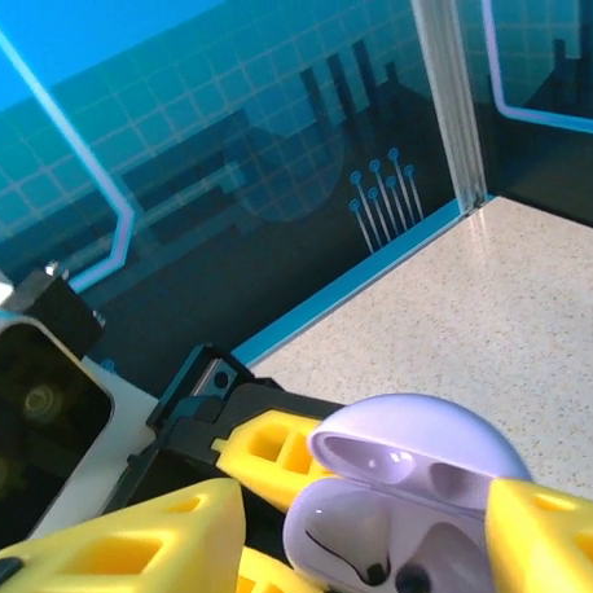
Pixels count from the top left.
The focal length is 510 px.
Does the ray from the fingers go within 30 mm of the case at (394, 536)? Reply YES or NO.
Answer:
YES.
